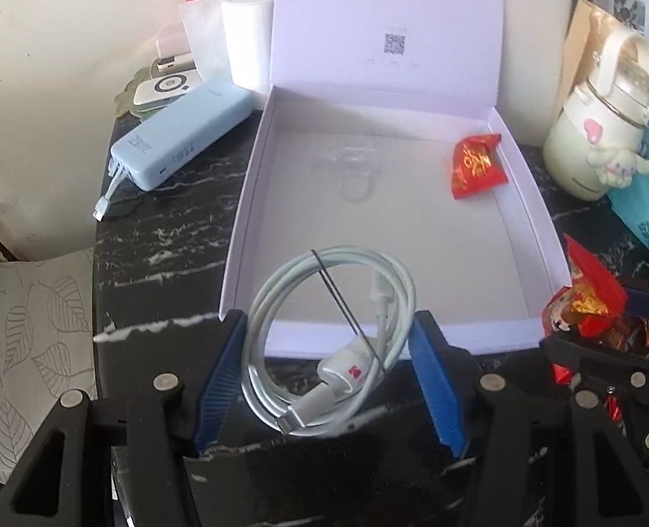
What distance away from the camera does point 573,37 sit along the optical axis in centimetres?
23.0

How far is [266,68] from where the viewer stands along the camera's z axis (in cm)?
29.6

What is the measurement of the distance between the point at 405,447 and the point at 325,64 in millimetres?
311

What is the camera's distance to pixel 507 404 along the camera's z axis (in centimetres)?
6.9

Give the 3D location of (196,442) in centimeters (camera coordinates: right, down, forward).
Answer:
(-2.9, 4.2, 6.7)

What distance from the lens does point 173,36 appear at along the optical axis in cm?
33.1

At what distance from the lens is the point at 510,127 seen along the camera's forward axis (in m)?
0.321

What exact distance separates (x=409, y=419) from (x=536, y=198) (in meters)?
0.190

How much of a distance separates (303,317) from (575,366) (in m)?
0.170

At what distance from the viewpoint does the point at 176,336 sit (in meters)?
0.220

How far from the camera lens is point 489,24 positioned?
23.7 centimetres

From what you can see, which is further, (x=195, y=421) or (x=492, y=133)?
(x=492, y=133)

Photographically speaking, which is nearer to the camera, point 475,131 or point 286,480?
point 286,480

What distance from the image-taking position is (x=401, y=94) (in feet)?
0.924

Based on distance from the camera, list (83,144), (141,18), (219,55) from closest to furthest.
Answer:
(219,55) → (141,18) → (83,144)

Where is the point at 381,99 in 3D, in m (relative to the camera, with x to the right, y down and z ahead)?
(0.054, -0.152, 0.288)

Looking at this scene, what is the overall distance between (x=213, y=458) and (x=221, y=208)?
0.197 m

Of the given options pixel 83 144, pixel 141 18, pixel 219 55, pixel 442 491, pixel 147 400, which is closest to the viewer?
pixel 147 400

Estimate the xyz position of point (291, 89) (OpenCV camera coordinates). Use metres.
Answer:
(-0.031, -0.159, 0.280)

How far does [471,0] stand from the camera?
0.227m

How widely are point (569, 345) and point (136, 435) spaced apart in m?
0.151

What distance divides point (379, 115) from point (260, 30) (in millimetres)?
143

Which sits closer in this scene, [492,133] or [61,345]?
[492,133]
